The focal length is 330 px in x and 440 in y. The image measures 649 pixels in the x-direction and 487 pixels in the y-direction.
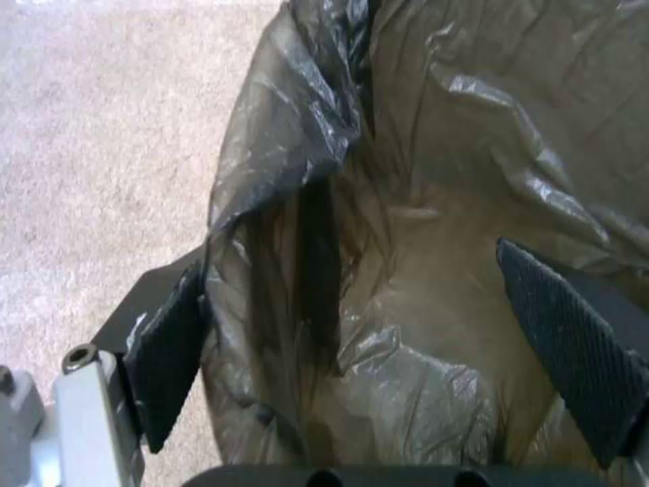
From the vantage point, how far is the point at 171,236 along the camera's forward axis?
1.217 feet

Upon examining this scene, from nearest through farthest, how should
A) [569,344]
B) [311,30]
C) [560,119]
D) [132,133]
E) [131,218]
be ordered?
[569,344] → [311,30] → [560,119] → [131,218] → [132,133]

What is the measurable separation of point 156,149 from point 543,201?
41.2cm

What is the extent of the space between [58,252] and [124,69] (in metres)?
0.223

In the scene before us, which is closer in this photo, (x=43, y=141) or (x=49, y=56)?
(x=43, y=141)

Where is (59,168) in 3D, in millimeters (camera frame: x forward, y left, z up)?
(394, 316, 71)

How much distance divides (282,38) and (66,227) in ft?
1.217

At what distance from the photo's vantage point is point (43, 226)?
14.27 inches

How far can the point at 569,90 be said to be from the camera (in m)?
0.190

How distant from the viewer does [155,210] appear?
1.252ft

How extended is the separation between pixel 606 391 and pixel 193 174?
40.8 centimetres

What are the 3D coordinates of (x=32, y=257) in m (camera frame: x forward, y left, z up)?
(0.347, 0.307, -0.008)

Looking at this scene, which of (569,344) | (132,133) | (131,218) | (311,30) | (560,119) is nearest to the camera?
(569,344)

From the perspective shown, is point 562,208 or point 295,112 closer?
point 295,112

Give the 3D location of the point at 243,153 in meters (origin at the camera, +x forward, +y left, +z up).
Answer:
(0.096, 0.023, 0.020)

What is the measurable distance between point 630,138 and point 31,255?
509mm

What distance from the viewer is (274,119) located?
0.101 meters

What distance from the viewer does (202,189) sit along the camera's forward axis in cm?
39.7

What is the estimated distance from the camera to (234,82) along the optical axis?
1.534ft

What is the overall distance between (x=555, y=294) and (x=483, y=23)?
134 mm

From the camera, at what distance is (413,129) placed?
220 mm

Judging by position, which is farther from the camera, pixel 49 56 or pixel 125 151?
pixel 49 56

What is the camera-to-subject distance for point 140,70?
1.527 feet
